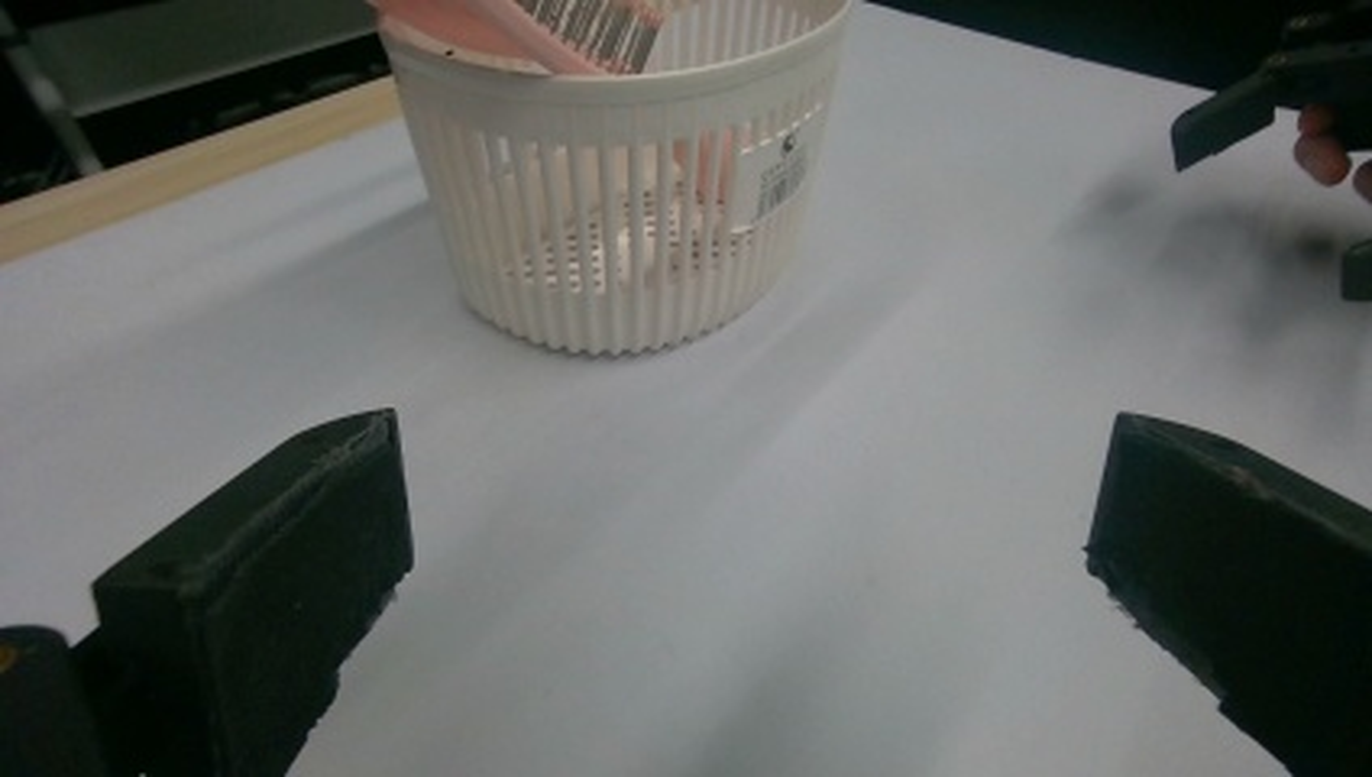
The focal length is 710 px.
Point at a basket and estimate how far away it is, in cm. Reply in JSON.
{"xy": [626, 195], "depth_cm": 20.5}
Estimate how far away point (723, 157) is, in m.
0.20
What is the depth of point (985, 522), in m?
0.21
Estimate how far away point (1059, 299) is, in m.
0.29
